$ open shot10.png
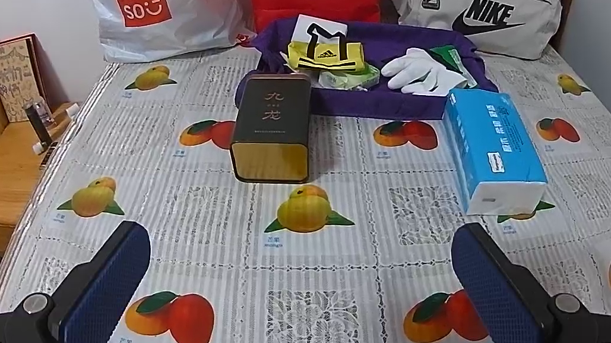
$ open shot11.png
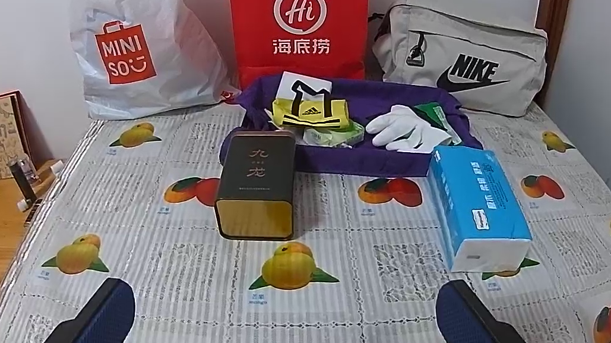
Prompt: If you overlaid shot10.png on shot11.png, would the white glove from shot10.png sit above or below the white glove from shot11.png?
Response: Above

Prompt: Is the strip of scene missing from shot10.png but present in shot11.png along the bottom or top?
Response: Top

